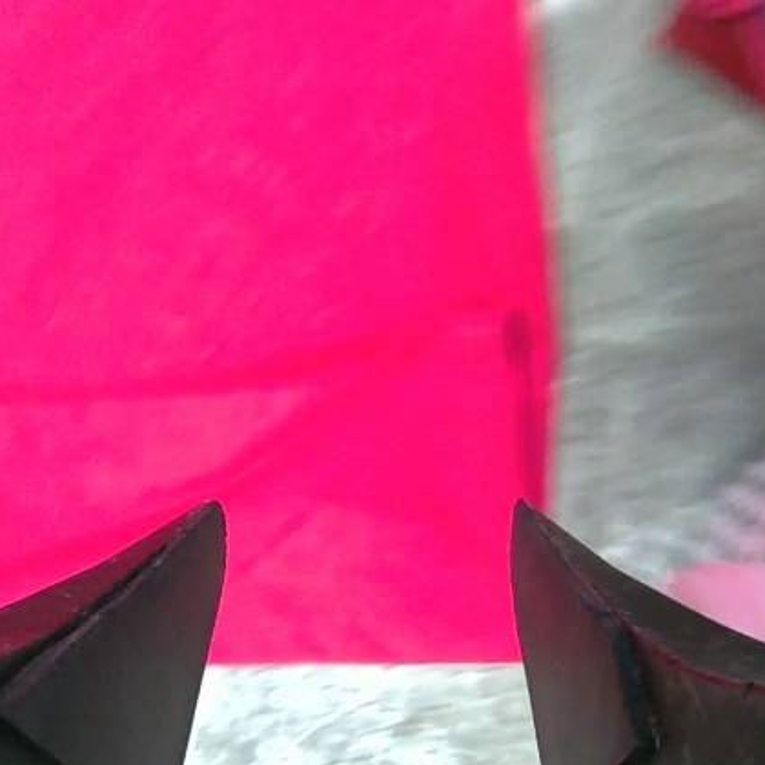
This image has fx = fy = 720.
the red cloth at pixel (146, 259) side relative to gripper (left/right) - left
